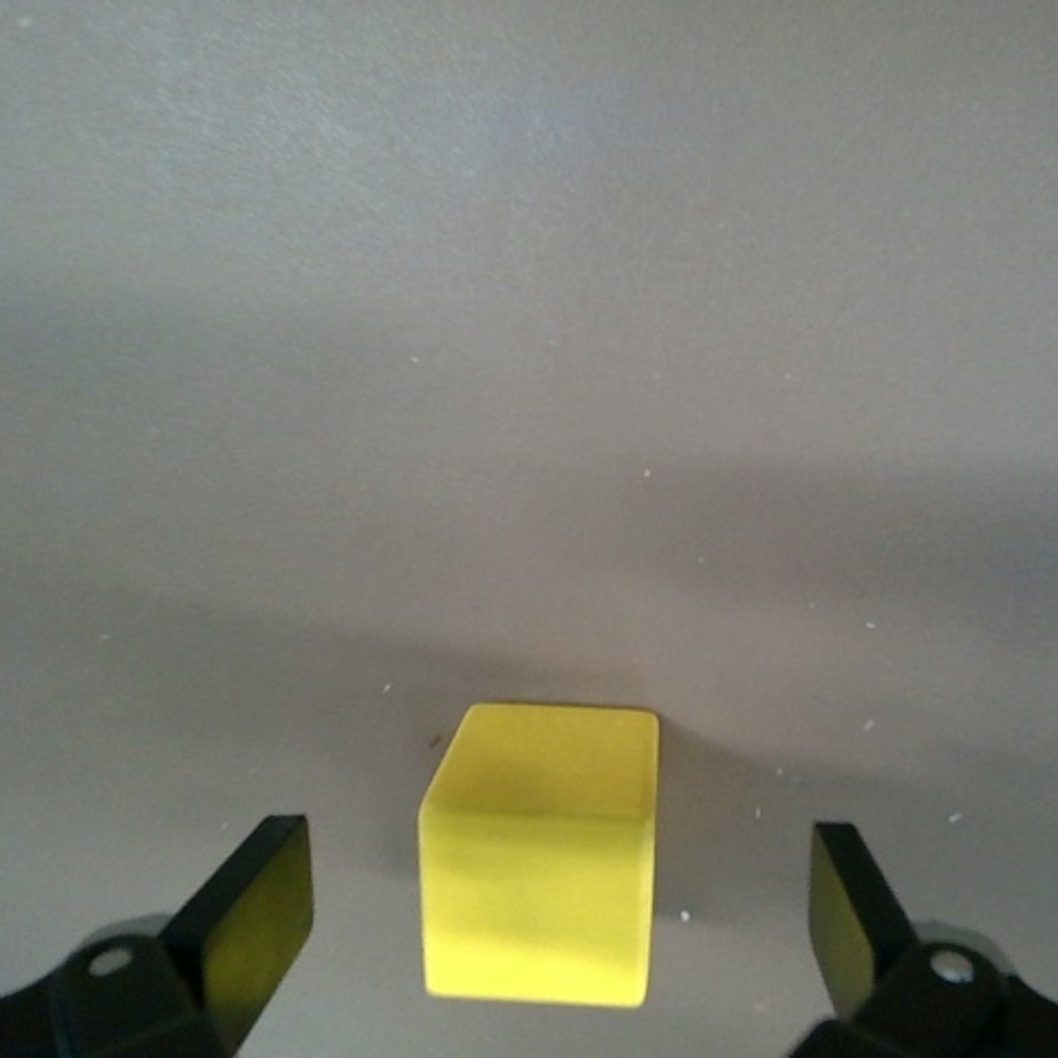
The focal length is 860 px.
For my lab report, what is the width of the block (millimetres)? Don't guess: give "None" if it isn't shown.
About 49 millimetres across.

